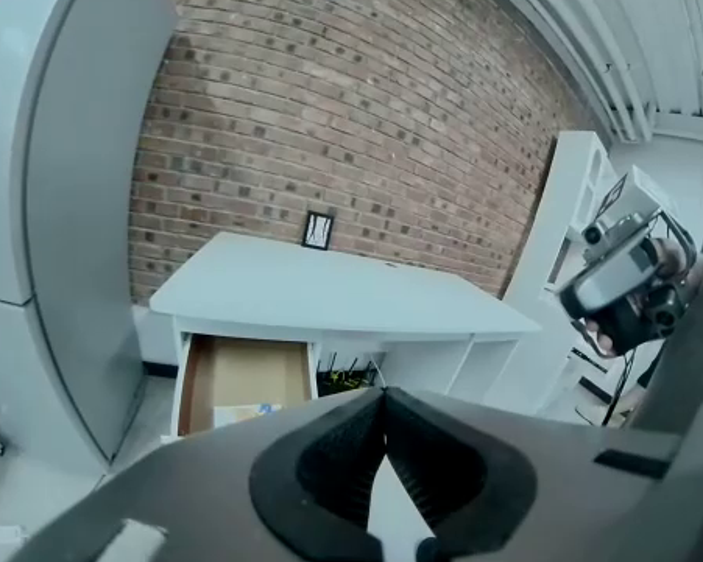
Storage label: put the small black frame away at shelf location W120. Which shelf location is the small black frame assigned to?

It is assigned to shelf location W120.

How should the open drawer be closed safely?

Push its front in gently and evenly, keeping fingers and the gripper clear of the edges.

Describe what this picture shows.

A wide-angle gripper view shows a white desk with an open drawer against a brick wall, with another handheld device at the right.

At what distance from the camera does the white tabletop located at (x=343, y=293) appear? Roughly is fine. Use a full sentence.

The range from the camera to the white tabletop located at (x=343, y=293) is 65 cm.

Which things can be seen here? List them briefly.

Desk, open drawer, small black frame, brick wall, tall grey unit, white shelving, gripper, handheld device.

